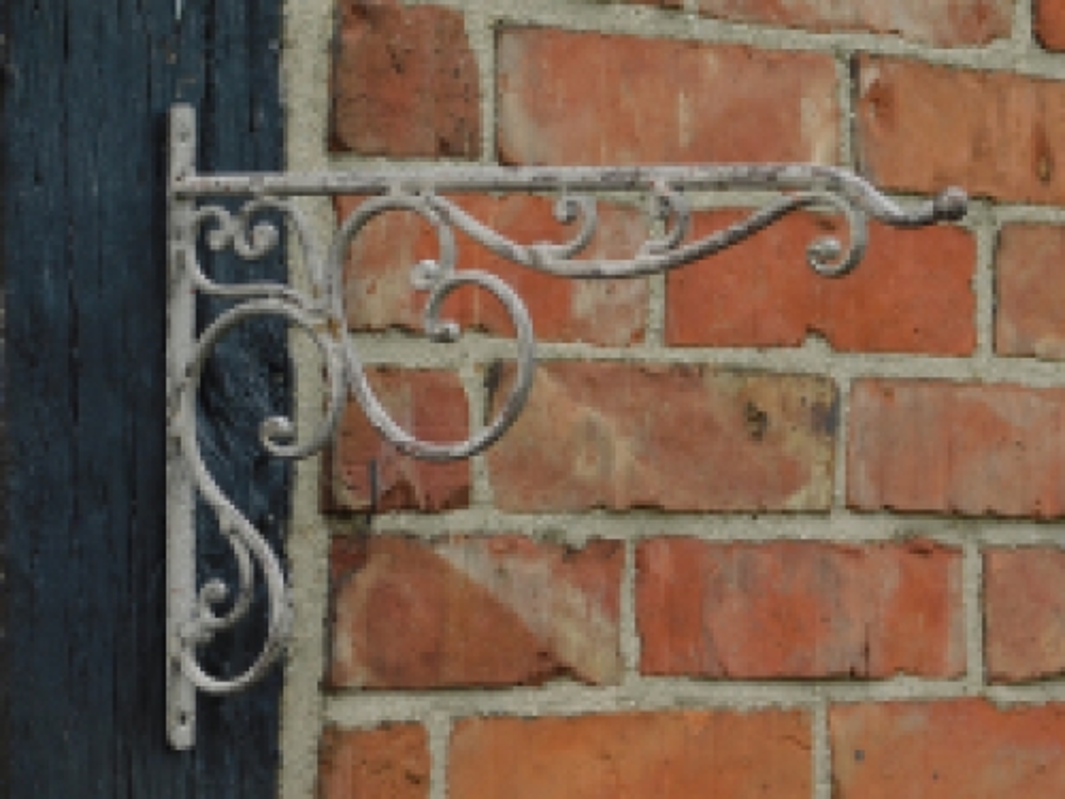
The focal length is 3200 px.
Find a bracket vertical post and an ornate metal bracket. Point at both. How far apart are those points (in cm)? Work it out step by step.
Bracket vertical post: pixel (173, 446), depth ≈ 197.2 cm
Ornate metal bracket: pixel (435, 286), depth ≈ 183.7 cm
Difference across the image ≈ 19.0 cm
Depth difference = 197.2 - 183.7 = 13.5 cm
Distance = √(difference across the image² + depth difference²) = √(19.0² + 13.5²) = 23.3 cm
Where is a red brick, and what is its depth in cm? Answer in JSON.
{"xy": [667, 439], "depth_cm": 209.3}
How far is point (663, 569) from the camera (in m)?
2.088
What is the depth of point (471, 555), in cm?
205.8
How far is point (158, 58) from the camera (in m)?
1.986
